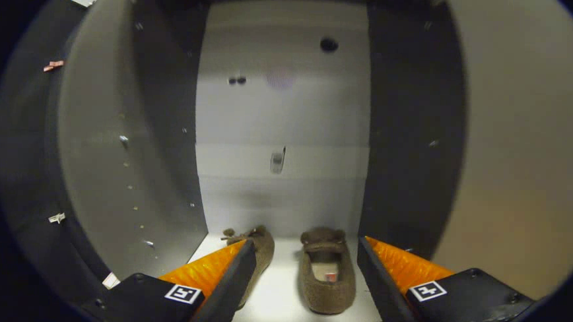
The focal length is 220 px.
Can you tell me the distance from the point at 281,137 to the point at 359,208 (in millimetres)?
226

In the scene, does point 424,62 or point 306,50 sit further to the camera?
point 306,50

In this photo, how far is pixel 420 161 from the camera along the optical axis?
223mm

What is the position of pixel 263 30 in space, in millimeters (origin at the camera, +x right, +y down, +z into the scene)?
(-51, -279, 336)

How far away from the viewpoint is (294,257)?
341mm

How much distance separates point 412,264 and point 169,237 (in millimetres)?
316

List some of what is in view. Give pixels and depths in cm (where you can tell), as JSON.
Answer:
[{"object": "pale back panel", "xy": [282, 123], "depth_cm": 37.7}, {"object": "cabinet door", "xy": [534, 150]}]

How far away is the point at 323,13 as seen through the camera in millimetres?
322

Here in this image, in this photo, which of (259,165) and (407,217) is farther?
(259,165)

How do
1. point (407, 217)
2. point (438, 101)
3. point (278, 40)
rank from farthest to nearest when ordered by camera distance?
point (278, 40)
point (407, 217)
point (438, 101)

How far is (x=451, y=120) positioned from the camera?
16.3 centimetres

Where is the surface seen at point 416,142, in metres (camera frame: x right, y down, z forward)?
(0.159, -0.024, 0.231)

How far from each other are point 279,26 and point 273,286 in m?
0.50

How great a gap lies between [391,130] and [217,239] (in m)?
0.40

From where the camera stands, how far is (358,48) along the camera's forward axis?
33.9 centimetres

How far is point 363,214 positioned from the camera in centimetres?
40.2

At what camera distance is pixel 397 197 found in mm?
276

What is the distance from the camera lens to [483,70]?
0.11m
